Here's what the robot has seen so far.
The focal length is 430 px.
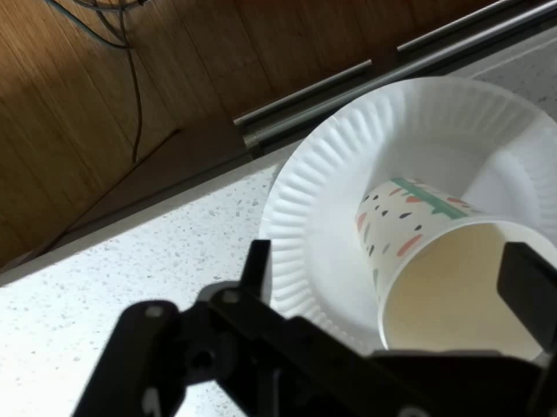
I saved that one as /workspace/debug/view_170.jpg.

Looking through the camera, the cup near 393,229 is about 20.1 cm away.
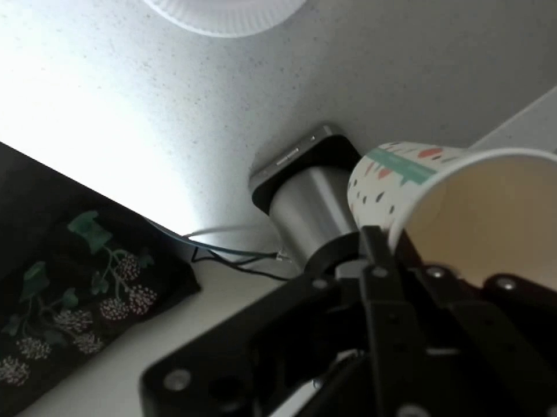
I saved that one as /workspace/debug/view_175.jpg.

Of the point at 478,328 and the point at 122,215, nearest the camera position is the point at 478,328.
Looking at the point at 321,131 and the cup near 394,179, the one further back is the point at 321,131.
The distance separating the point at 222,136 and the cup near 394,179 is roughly 43.7 cm.
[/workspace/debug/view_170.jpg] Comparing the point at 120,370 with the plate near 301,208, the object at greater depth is the plate near 301,208.
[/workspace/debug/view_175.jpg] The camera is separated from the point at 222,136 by 59.8 cm.
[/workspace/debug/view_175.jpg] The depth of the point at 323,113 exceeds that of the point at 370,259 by 47.9 cm.
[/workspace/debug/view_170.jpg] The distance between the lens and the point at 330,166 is 26.6 cm.
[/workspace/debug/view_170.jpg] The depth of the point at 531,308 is 13.2 cm.
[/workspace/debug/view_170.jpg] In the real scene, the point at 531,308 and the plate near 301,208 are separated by 16.2 cm, point to point.
